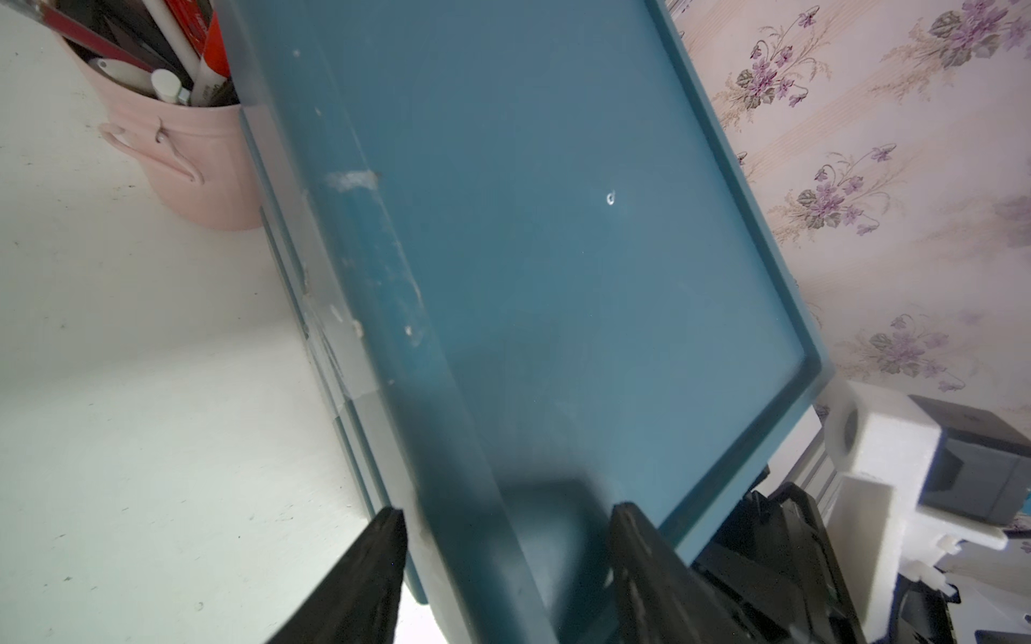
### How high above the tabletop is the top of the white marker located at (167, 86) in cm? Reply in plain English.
The top of the white marker located at (167, 86) is 13 cm above the tabletop.

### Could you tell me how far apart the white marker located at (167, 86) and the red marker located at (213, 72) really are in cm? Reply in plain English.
The vector from the white marker located at (167, 86) to the red marker located at (213, 72) has a length of 4 cm.

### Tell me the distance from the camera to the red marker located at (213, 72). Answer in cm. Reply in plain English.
The camera's distance to the red marker located at (213, 72) comes out to 19 cm.

